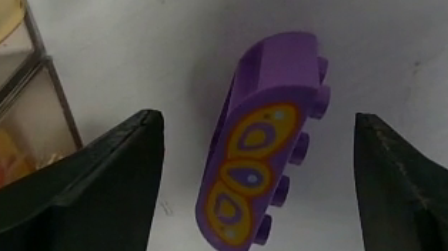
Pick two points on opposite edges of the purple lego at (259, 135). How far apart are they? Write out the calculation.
True span ≈ 6.6 cm
Edges: (211, 244), (306, 33)
Apparent span = √((306 - 211)² + (244 - 33)²) = 231 px
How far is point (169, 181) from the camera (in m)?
0.192
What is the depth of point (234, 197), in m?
0.153
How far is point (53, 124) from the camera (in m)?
0.172
